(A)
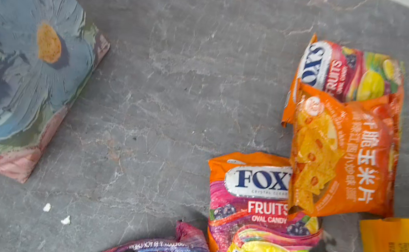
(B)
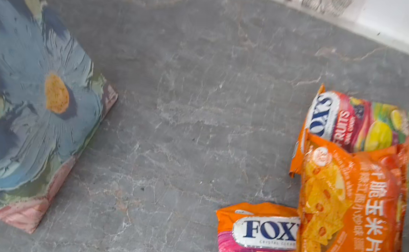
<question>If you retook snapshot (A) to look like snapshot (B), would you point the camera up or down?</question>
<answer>up</answer>
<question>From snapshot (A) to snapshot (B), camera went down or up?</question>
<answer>up</answer>
